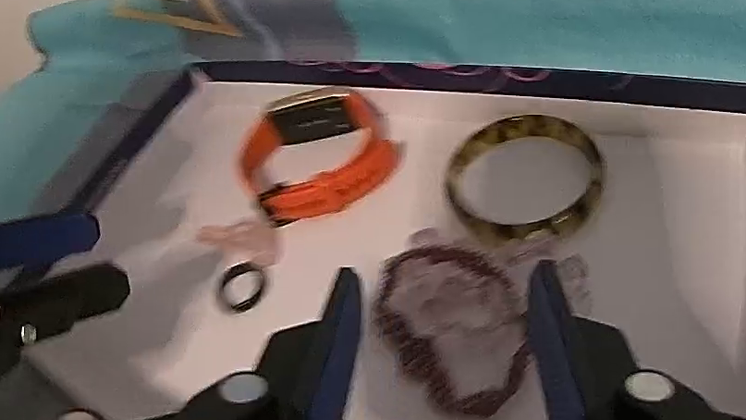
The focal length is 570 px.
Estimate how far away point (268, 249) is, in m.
0.222
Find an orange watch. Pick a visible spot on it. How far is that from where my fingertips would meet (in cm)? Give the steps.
Where the fingertips would meet: pixel (447, 298), depth ≈ 12.9 cm
Orange watch: pixel (317, 115), depth ≈ 25.9 cm
Ahead = object depth − fingertip depth = 25.9 − 12.9 = 13.0 cm
Right of the fingertips ≈ -5.9 cm
Down from the fingertips ≈ -4.9 cm
Distance = √(ahead² + right² + down²) = √(13.0² + (-5.9)² + (-4.9)²) = 15.1 cm
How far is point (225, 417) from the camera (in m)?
0.069
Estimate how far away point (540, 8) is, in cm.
27.3
